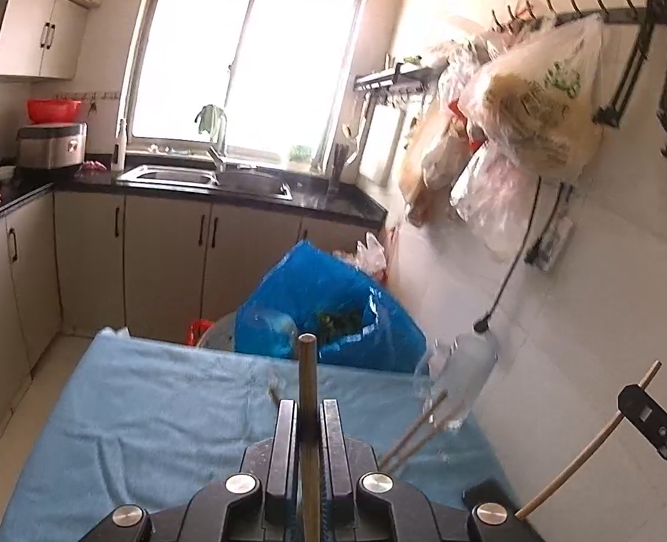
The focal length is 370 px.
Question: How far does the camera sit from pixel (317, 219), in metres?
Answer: 1.509 m

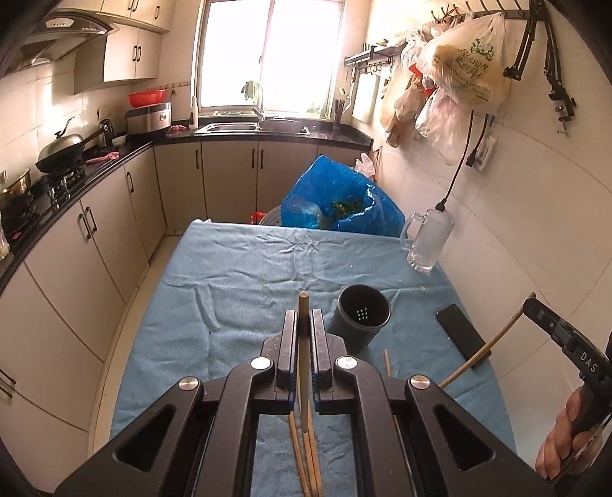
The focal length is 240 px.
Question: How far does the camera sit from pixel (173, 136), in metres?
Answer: 1.230 m

